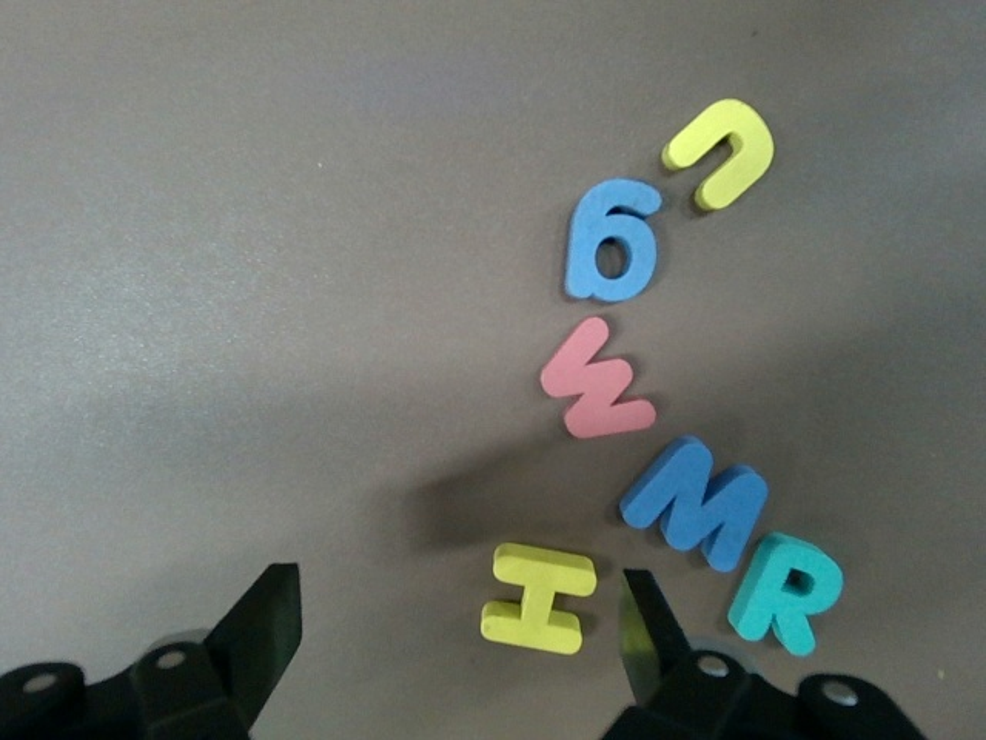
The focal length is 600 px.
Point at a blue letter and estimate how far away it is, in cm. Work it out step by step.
Position in the image: (717, 515)
Endpoints: (646, 473), (753, 528)
Size in the image = sqrt((753 - 646)^2 + (528 - 473)^2) = 120 px
Real size ≈ 3.6 cm
Distance from the camera = focal length * real size / size in the image = 600 * 3.6 / 120 = 18.0 cm
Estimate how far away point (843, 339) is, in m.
0.172
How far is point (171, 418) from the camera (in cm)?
17.9
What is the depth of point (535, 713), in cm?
19.6
